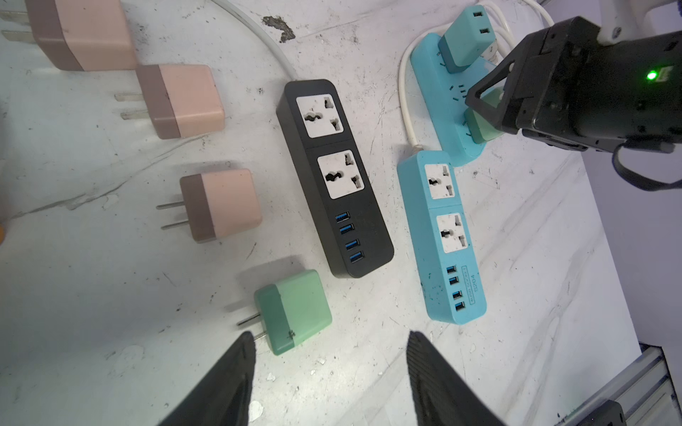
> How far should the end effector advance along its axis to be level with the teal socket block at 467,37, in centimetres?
23.4 centimetres along the approach axis.
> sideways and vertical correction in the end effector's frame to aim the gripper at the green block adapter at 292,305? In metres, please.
It's 0.028 metres to the left and 0.042 metres down.
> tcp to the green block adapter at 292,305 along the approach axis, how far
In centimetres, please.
Around 5.9 centimetres to go.
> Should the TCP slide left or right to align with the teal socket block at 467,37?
right
